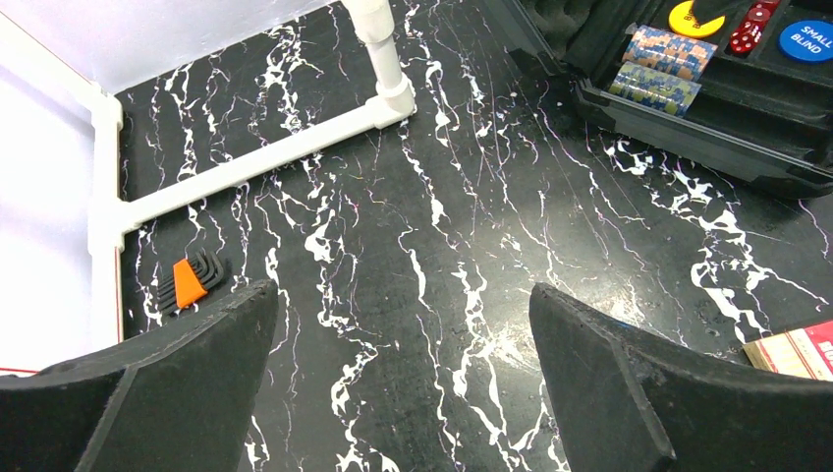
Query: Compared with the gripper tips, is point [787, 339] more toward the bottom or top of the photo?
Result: Point [787, 339] is closer to the bottom edge than the gripper tips.
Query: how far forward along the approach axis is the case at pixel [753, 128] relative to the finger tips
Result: 22.7 centimeters more.
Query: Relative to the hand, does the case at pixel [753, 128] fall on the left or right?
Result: Going by the photo, right.
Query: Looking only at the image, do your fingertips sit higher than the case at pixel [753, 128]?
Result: No.
